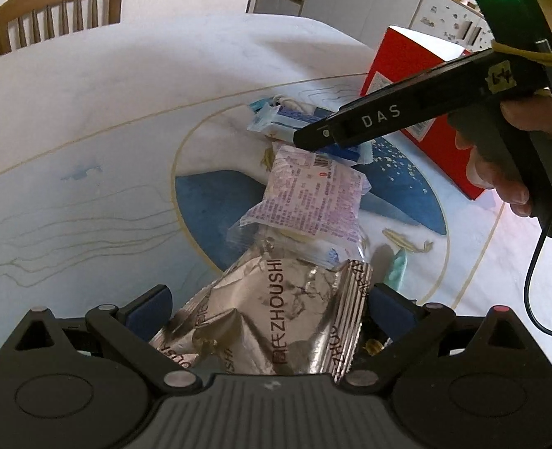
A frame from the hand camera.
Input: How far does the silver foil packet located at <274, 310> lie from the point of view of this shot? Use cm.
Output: 11.9 cm
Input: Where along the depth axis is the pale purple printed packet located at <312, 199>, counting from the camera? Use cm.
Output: 16.8 cm
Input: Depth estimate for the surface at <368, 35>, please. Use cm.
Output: 183.9 cm
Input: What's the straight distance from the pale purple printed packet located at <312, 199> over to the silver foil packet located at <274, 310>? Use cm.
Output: 7.2 cm
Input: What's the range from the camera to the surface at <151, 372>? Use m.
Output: 0.061 m
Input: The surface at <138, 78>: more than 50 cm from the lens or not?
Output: No
